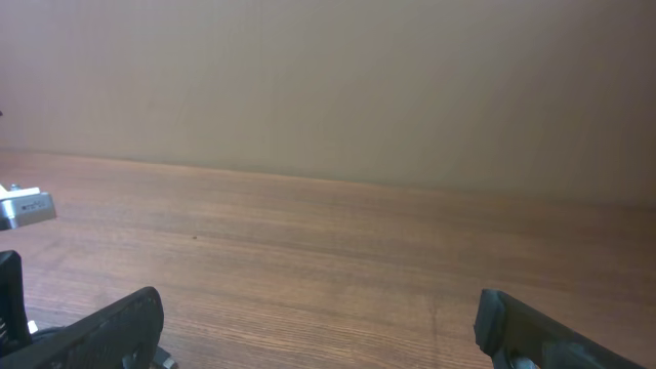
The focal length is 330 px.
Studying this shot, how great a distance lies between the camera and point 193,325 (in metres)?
0.319

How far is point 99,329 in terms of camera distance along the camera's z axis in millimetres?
68

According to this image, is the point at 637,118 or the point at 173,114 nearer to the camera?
the point at 637,118

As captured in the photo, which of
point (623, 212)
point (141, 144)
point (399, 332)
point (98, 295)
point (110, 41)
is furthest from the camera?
point (141, 144)

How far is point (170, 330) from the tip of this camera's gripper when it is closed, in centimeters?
28.2

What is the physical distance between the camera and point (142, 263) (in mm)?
400

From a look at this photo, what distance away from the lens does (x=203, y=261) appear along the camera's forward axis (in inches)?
16.03

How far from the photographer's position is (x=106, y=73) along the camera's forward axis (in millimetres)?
641

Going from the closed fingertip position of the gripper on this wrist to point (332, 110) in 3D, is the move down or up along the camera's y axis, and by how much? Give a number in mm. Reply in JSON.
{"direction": "up", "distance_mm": 167}

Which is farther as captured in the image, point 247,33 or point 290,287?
point 247,33

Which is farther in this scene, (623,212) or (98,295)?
(623,212)

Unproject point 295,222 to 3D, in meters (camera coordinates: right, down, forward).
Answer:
(-0.043, 0.058, 0.496)

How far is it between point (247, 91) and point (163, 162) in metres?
0.251

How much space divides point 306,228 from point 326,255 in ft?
0.229

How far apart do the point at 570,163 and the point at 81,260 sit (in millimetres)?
749

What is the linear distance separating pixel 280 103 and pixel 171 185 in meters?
0.247

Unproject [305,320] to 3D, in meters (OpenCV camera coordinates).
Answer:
(-0.018, 0.135, 0.328)

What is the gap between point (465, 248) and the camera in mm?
447

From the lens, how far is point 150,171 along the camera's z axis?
2.151 ft

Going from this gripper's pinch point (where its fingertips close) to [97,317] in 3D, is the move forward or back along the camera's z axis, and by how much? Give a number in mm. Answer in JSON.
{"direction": "back", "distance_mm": 24}

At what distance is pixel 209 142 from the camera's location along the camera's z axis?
665 mm

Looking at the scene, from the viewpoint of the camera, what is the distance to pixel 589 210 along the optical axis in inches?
21.83

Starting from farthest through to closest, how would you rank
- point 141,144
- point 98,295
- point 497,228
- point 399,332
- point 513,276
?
point 141,144 > point 497,228 > point 513,276 > point 98,295 > point 399,332

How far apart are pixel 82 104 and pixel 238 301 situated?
59.7 cm

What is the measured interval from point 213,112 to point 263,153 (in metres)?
0.123

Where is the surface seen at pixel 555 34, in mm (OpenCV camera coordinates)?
(348, -226, 497)

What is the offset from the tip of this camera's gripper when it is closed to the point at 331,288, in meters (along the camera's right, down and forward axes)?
(0.008, 0.082, 0.275)
